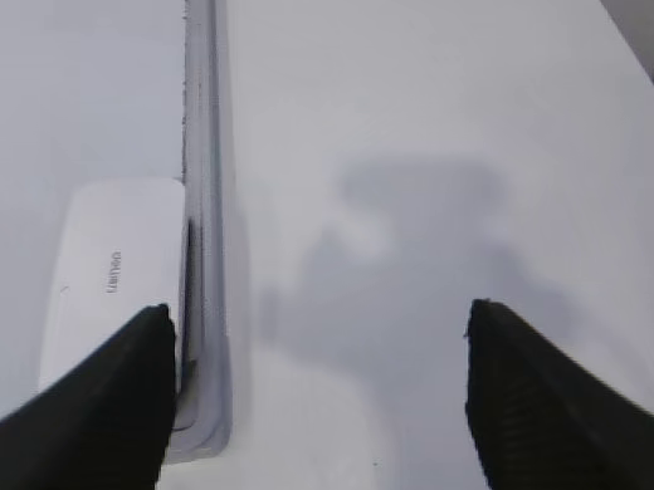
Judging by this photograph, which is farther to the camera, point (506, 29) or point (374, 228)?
point (506, 29)

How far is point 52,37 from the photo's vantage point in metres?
0.454

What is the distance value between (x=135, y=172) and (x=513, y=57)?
0.905 ft

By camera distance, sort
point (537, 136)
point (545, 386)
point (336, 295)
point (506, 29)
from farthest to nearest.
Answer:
1. point (506, 29)
2. point (537, 136)
3. point (336, 295)
4. point (545, 386)

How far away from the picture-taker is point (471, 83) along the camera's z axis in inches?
16.82

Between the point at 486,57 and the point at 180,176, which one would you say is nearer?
the point at 180,176

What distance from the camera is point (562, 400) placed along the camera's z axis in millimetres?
84

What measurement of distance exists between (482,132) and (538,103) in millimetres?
49

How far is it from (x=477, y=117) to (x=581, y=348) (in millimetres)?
166

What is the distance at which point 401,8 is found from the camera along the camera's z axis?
47.3 cm

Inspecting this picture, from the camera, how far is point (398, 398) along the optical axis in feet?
1.014

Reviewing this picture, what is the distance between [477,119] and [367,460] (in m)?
0.231

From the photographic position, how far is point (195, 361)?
304 mm

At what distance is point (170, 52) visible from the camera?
17.24 inches

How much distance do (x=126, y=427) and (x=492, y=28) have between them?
0.439 metres

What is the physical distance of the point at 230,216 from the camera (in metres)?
0.368

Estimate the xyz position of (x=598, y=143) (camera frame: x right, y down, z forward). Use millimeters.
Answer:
(174, -65, 397)

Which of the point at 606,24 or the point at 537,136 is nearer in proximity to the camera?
the point at 537,136

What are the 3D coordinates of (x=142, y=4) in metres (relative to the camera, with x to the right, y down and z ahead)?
(-0.143, -0.187, 0.473)

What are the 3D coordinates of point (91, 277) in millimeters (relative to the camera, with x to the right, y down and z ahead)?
(-114, 15, 300)

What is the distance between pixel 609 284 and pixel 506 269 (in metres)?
0.055

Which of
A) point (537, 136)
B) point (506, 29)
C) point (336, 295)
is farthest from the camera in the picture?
point (506, 29)

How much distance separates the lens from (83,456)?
0.079 metres
